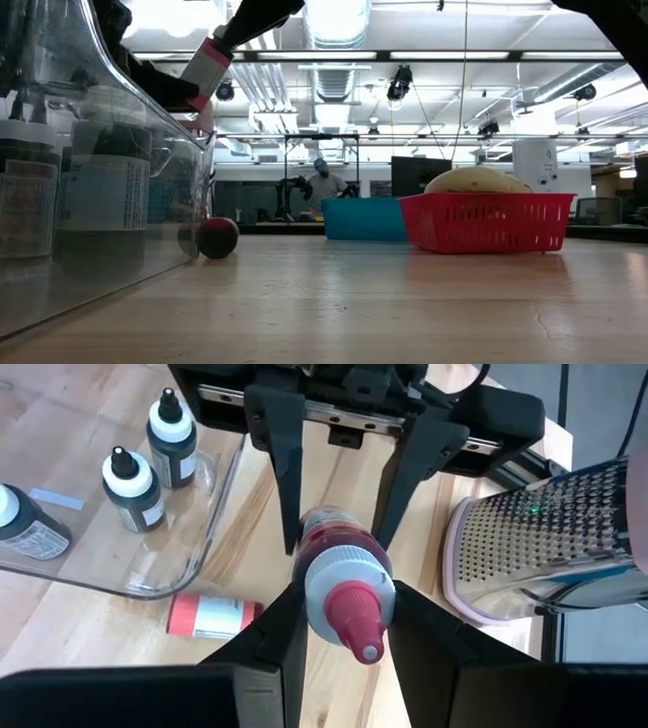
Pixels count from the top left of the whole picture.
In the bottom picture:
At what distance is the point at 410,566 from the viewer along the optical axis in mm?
387

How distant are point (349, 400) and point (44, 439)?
279 millimetres

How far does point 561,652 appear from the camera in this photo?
16.70 inches

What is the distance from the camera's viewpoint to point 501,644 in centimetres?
6.4

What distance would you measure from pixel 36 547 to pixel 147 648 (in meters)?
0.112

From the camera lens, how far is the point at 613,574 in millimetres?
250

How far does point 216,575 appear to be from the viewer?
0.308m

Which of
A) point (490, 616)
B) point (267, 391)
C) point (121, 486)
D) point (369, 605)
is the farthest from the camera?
point (490, 616)

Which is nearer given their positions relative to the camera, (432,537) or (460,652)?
(460,652)

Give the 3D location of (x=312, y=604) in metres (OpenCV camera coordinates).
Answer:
(-0.003, 0.018, 0.096)

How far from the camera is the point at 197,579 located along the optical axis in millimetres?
302

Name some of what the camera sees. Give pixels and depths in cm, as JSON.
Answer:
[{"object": "pink food-colouring bottle", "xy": [339, 566], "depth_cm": 9.4}]

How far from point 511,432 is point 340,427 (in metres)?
0.090

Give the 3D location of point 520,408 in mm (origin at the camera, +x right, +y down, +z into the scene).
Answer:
(102, -70, 168)

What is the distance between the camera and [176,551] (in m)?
0.301

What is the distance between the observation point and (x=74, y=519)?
0.910 ft

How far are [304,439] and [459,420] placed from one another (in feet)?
0.768

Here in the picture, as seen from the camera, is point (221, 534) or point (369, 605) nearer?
point (369, 605)
